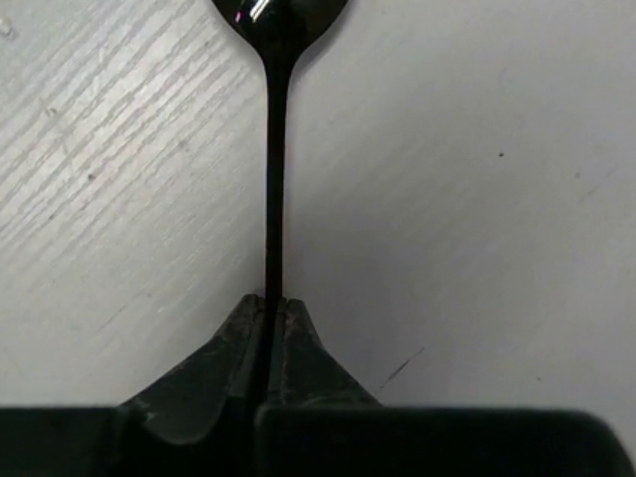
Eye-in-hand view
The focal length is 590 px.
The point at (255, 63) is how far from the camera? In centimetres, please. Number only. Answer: 14
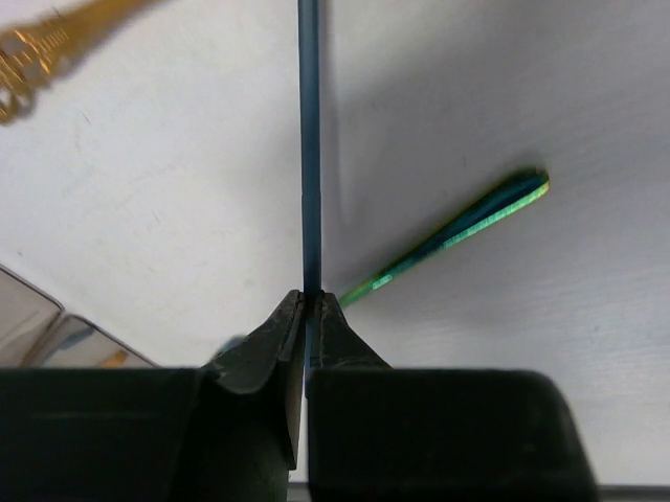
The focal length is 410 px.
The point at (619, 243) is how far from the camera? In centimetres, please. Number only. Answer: 12
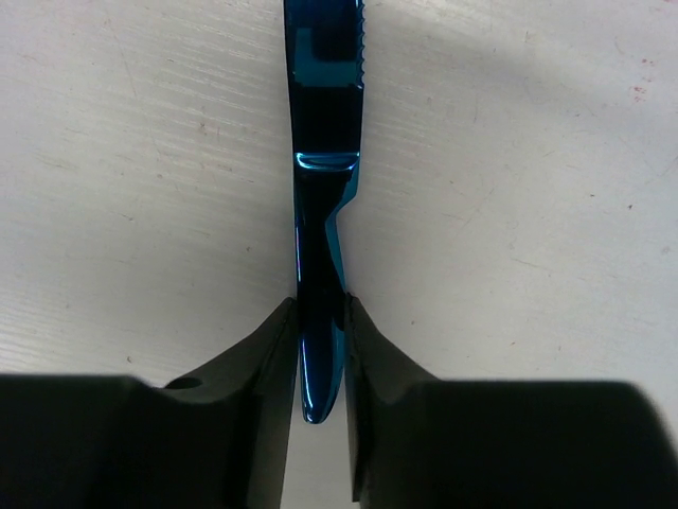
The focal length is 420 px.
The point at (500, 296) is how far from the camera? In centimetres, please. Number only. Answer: 14
